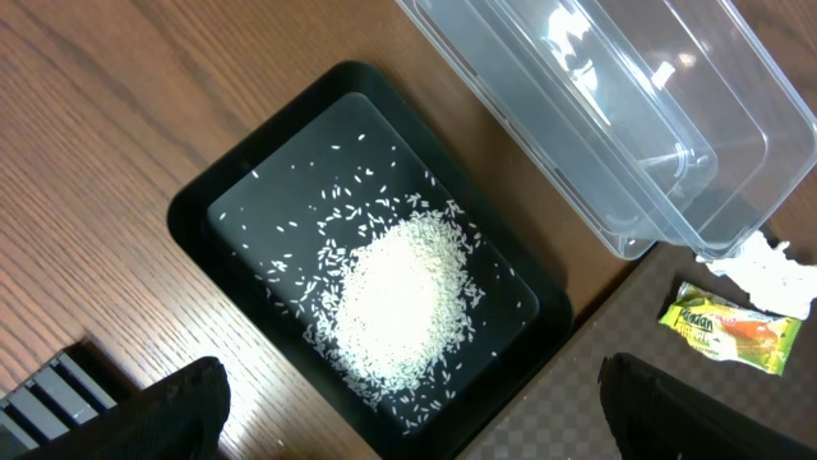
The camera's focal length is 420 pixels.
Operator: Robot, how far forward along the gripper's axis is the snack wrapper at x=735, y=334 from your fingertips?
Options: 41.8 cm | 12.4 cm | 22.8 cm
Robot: 22.8 cm
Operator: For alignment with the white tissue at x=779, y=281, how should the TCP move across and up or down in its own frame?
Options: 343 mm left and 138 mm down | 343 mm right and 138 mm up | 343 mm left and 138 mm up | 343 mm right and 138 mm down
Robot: 343 mm right and 138 mm down
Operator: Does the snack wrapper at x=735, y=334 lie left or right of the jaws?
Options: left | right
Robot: right
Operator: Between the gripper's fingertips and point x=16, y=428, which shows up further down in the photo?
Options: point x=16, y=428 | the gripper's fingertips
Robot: point x=16, y=428
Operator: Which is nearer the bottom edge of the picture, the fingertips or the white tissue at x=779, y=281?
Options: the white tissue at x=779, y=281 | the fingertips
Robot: the fingertips
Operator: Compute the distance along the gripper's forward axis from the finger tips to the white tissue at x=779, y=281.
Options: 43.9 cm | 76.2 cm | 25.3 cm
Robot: 25.3 cm
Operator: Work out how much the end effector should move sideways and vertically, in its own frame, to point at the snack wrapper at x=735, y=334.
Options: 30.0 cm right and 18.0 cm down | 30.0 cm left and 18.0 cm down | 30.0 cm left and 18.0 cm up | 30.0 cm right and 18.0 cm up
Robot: 30.0 cm right and 18.0 cm down
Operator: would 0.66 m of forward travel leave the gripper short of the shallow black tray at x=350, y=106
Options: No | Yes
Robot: No
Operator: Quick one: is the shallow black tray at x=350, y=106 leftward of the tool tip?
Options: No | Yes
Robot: Yes
